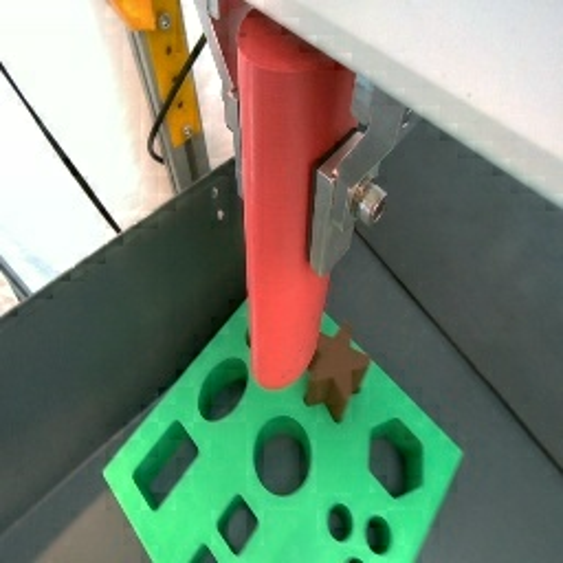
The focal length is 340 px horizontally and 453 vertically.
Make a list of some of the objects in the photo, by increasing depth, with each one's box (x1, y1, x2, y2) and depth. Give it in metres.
- brown star block: [306, 325, 369, 422], 0.287 m
- green shape sorting board: [103, 306, 462, 563], 0.303 m

